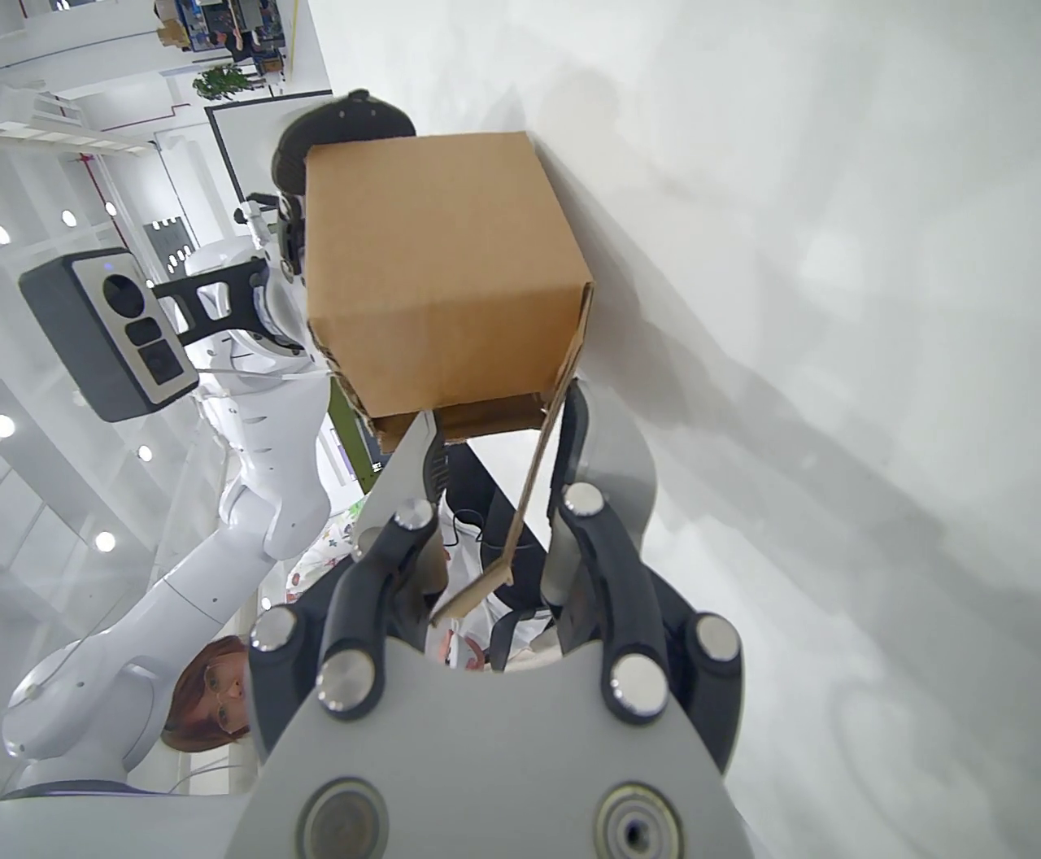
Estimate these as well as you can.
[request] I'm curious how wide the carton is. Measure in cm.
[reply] 7.4 centimeters.
